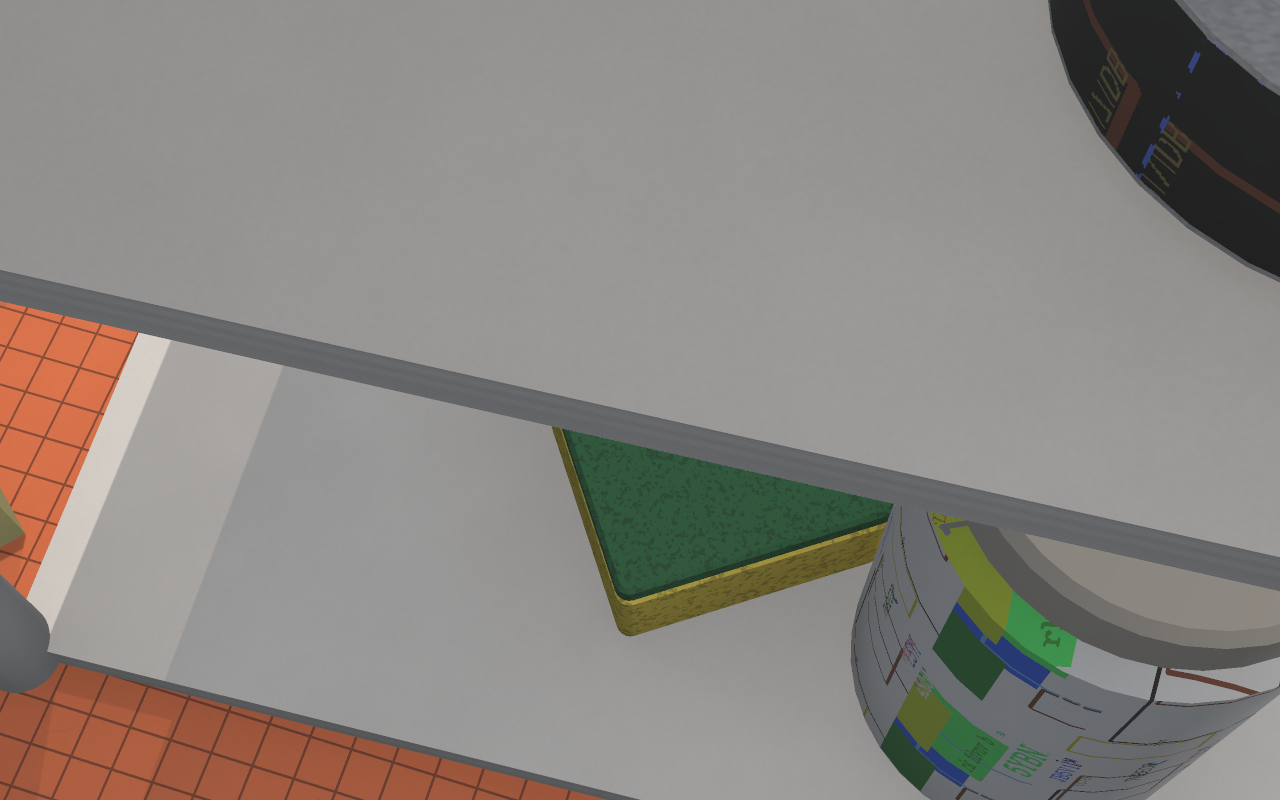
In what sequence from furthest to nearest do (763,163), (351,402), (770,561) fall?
(351,402) → (770,561) → (763,163)

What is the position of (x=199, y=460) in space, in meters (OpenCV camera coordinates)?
(-0.102, 0.014, 0.391)

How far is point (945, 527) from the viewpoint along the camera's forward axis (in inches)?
10.38

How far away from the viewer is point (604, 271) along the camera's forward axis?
187 millimetres

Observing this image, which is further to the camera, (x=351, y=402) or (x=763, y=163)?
(x=351, y=402)

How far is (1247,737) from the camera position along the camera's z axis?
0.362 metres

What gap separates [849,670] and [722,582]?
3.7 cm

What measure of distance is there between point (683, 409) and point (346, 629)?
0.694 ft

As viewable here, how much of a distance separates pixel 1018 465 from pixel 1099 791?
154mm

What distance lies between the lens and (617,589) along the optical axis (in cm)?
34.5

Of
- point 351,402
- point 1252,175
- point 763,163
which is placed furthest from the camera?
point 351,402

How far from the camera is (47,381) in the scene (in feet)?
1.342

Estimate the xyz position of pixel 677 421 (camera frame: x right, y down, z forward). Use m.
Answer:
(0.004, 0.002, 0.179)

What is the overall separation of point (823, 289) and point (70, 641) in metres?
0.245

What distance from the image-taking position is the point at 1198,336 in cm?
18.3

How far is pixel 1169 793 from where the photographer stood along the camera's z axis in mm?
357

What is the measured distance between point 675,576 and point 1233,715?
0.386 feet

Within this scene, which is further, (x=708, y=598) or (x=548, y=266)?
(x=708, y=598)

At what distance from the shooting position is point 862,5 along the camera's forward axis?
0.203 metres

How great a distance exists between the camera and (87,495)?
38.7 cm

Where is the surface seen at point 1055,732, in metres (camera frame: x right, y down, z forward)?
(0.069, 0.055, 0.280)

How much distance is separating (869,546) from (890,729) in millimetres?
43
